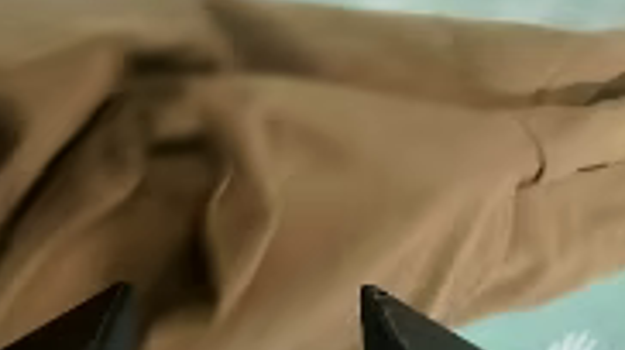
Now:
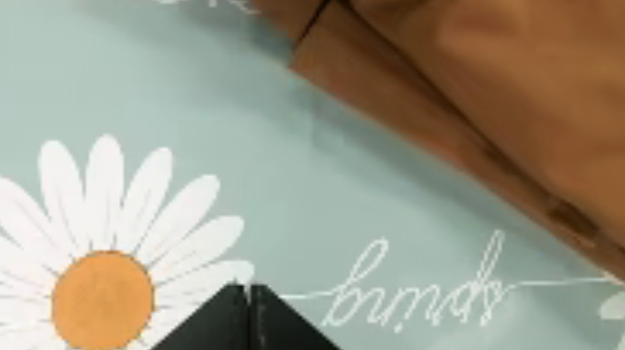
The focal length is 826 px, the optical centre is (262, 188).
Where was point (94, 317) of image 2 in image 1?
out of view
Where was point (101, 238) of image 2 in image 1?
out of view
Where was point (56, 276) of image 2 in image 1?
out of view
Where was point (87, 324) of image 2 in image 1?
out of view
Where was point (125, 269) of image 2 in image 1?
out of view
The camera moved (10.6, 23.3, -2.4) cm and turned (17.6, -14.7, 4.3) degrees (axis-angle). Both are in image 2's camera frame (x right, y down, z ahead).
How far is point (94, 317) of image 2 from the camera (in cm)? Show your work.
Same point in image 1: out of view, so can't triangulate
Estimated depth: about 29.6 cm
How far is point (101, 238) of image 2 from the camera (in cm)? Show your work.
Same point in image 1: out of view, so can't triangulate
Estimated depth: about 29.4 cm
